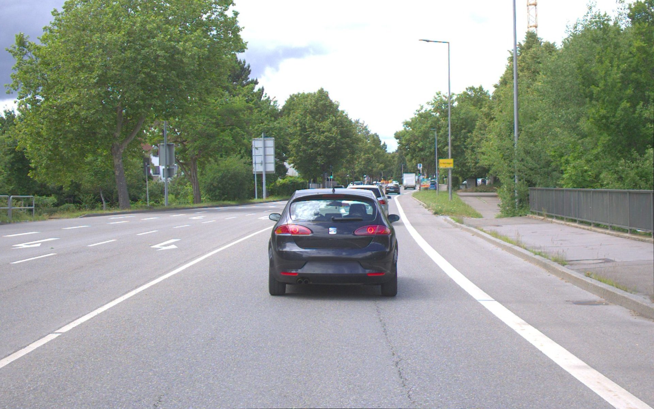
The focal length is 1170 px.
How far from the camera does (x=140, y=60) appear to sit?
63141 mm

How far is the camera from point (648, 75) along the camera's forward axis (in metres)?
37.4

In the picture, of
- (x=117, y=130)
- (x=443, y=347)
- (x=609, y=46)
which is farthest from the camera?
(x=117, y=130)

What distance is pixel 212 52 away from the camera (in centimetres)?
6406

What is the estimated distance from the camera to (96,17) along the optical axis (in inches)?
2485

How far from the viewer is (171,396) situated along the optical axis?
8.28 meters

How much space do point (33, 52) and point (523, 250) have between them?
4718 cm

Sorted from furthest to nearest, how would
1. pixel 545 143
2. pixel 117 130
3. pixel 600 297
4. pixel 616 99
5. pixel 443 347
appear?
pixel 117 130, pixel 545 143, pixel 616 99, pixel 600 297, pixel 443 347

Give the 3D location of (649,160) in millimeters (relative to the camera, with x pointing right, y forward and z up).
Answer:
(9491, 34128, 1158)

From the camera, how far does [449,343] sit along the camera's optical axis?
11157 millimetres

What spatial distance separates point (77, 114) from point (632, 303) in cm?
5276

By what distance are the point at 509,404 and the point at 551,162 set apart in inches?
1410

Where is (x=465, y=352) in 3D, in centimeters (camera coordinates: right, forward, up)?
(129, 1063, -138)

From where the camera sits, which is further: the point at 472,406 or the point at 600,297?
the point at 600,297

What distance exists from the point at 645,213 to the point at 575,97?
1637cm

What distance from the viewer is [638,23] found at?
4131 centimetres

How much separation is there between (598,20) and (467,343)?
31.9 meters

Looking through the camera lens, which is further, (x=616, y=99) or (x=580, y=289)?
(x=616, y=99)

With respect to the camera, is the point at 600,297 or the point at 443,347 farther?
the point at 600,297

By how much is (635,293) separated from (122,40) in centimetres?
4949

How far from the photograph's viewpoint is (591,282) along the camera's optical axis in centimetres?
1711

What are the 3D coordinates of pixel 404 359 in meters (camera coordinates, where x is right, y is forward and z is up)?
(0.69, 10.15, -1.37)

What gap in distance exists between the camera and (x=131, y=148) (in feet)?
221
